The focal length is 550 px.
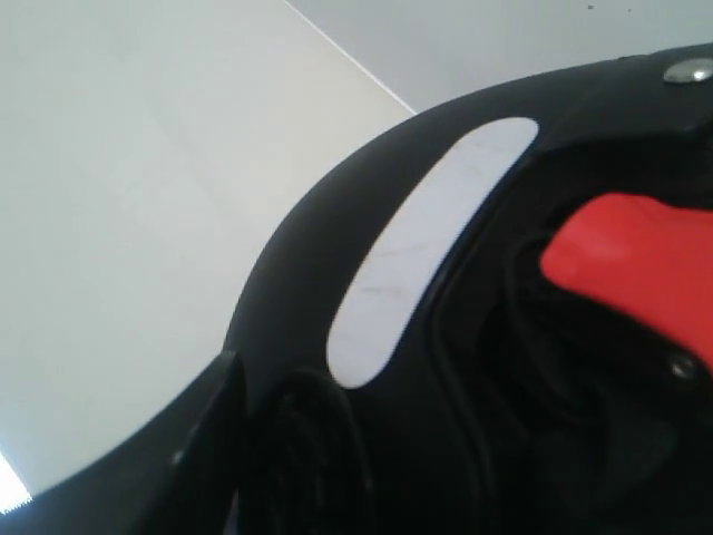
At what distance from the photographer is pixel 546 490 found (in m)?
0.071

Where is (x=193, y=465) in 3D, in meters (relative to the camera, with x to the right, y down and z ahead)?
(-0.023, 0.032, 0.080)

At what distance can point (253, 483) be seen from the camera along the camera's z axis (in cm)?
10.1

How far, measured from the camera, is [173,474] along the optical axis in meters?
0.072

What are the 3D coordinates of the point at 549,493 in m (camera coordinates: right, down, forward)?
(0.025, 0.032, 0.071)

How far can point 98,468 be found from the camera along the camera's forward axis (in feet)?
0.244

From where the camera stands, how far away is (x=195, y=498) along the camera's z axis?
0.081m

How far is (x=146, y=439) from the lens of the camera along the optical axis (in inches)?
3.21

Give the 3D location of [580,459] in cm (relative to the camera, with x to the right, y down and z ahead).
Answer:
(3.1, 3.0, 7.6)

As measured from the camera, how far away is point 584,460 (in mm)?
76

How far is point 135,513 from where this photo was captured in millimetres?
63

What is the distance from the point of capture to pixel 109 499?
6.6 centimetres
